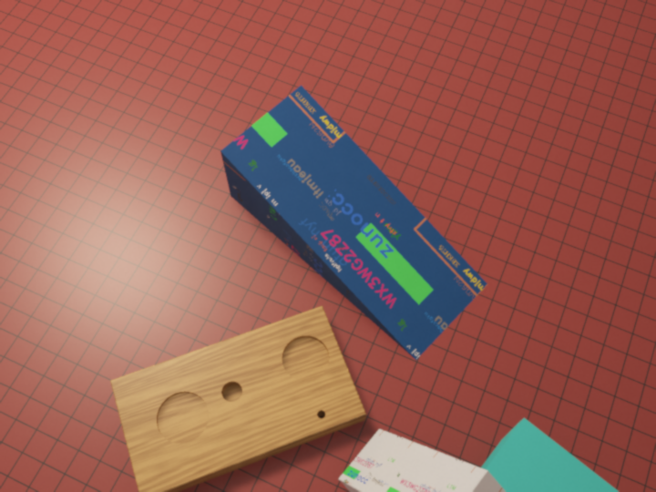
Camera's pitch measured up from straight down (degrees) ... 26
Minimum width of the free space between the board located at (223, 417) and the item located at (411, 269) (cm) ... 2
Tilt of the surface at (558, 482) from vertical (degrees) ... 90
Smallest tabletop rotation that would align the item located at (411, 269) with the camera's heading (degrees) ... 46
